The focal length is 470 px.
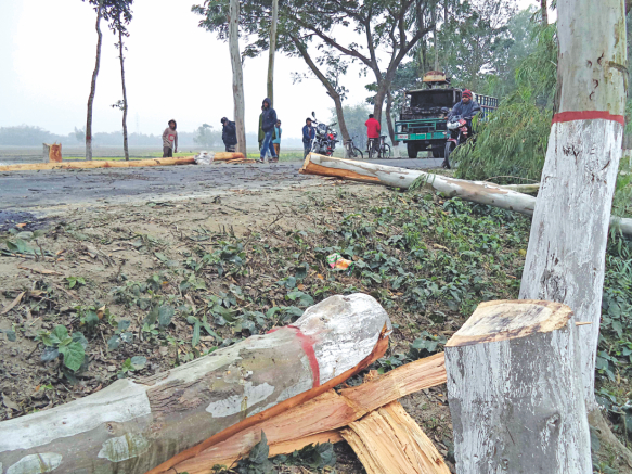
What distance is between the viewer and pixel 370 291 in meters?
4.14

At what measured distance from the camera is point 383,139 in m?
21.4

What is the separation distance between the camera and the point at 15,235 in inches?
136

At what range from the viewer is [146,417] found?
6.47ft

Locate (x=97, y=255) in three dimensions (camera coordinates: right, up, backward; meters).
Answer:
(-1.58, -0.13, -3.41)

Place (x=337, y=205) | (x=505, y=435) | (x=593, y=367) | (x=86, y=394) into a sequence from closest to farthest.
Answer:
(x=505, y=435)
(x=86, y=394)
(x=593, y=367)
(x=337, y=205)

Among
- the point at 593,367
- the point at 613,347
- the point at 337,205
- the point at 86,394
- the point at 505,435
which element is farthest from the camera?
the point at 337,205

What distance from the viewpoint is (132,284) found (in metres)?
3.19

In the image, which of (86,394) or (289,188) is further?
(289,188)

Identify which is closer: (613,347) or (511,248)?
(613,347)

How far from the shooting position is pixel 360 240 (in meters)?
4.90

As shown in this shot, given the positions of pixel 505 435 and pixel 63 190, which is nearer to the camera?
pixel 505 435

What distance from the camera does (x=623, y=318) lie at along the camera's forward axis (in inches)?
180

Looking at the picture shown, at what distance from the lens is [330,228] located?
494cm

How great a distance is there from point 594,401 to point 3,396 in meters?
3.55

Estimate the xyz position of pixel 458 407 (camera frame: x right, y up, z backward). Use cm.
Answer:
(61, -73, -197)

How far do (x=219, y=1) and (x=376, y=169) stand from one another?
57.3ft

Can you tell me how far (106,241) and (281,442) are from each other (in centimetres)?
216

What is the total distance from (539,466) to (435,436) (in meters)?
1.11

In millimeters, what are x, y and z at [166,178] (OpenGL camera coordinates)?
(-2708, 1061, -8506)

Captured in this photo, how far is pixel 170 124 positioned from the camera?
1579 centimetres

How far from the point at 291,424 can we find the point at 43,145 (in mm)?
14117

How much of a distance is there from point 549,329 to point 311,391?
129cm
